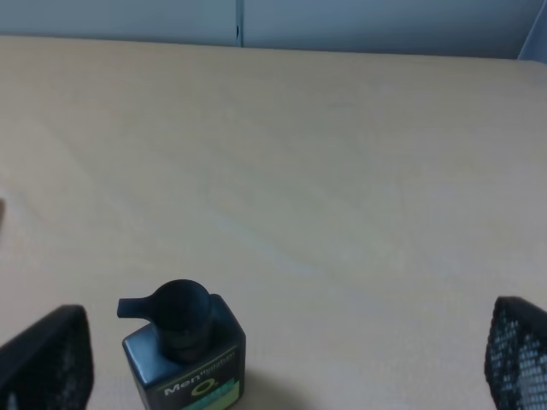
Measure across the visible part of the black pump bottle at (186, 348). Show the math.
True size ≈ 6.3 cm
Endpoints: (131, 368), (241, 330)
Size in the image = √((241 − 131)² + (368 − 330)²) = 116 px
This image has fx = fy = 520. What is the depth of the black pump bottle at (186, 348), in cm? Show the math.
Distance = focal length × true size ÷ size in the image = 520 × 6.3 ÷ 116 = 28.2 cm
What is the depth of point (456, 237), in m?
0.486
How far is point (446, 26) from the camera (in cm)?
70.4
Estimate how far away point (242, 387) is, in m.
0.358
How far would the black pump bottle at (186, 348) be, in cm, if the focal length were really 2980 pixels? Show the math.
Distance = focal length × true size ÷ size in the image = 2980 × 6.3 ÷ 116 = 161.8 cm
